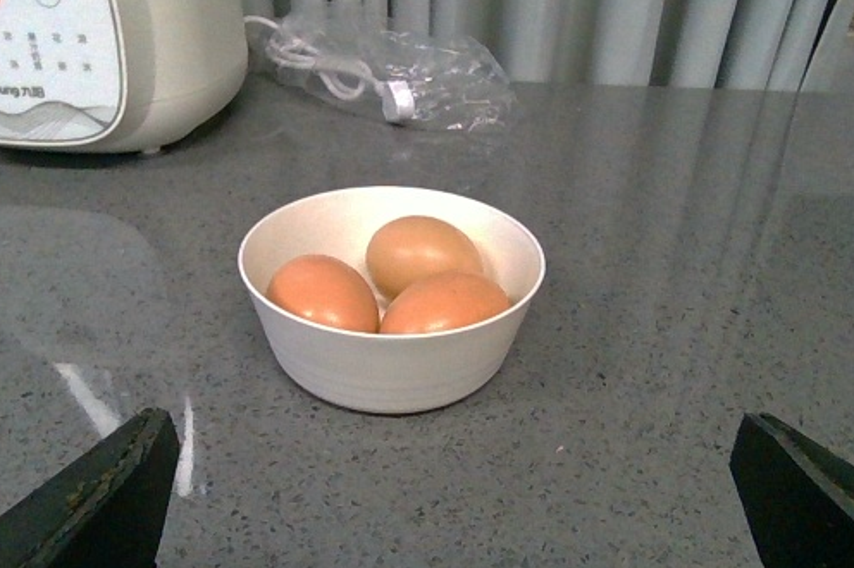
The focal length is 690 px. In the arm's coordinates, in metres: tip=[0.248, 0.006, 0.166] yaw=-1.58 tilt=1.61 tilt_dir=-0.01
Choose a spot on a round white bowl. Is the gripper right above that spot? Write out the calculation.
Round white bowl: pixel (391, 346)
Where the gripper would land: below the image
Gap right in the image ~ -0.008 m
Gap up in the image ~ 0.108 m
Image right, in the arm's axes = (cos(yaw), sin(yaw)) = (cos(-1.58), sin(-1.58)) = (-0.009, -1.000)
Image up, in the arm's axes = (-sin(yaw), cos(yaw)) = (1.000, -0.009)
Move = gap right * image right + gap up * image up = -0.008 * (-0.009, -1.000) + 0.108 * (1.000, -0.009) = (0.108, 0.007) m
New position = tip + move = (0.248, 0.006) + (0.108, 0.007) = (0.356, 0.013) m
Distance to move = sqrt(0.108**2 + 0.007**2) = 0.108 m
Lined up (within 0.02 m)? 0.108 >= 0.02, so no
